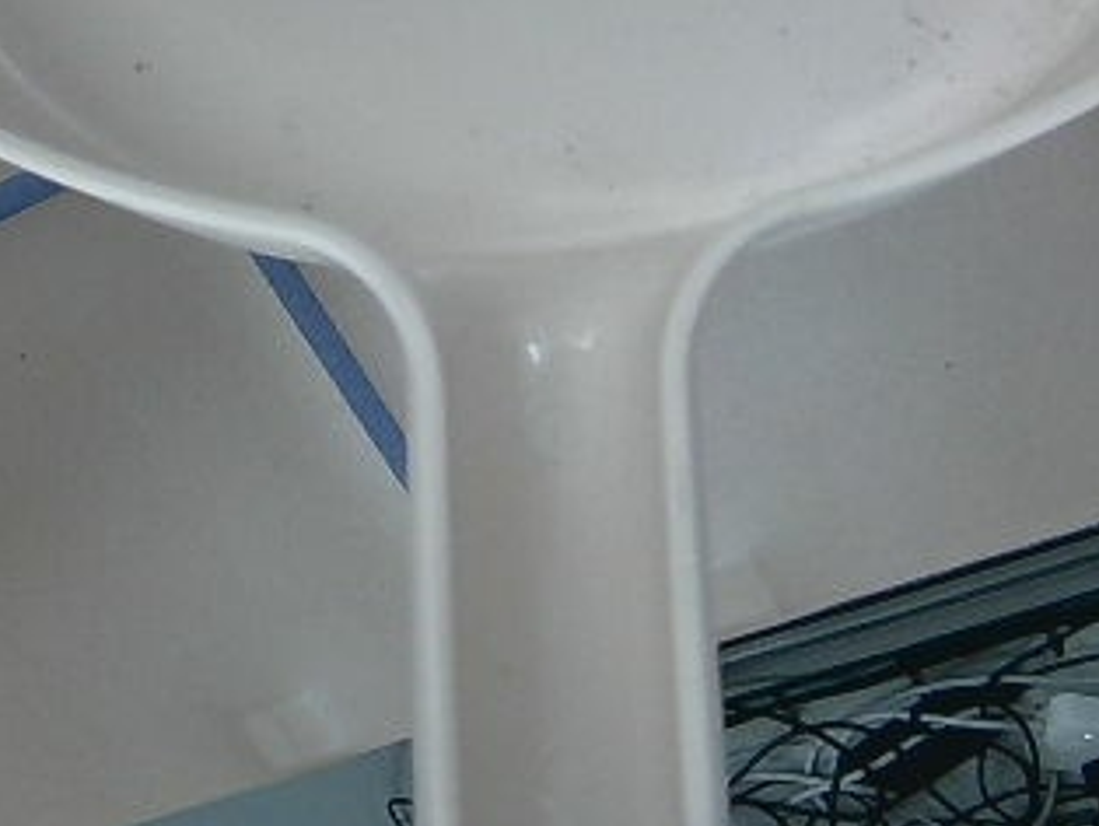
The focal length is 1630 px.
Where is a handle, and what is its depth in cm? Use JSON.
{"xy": [568, 701], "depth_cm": 15.5}
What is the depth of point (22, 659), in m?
0.627
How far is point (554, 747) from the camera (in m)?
0.154
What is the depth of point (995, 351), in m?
0.494
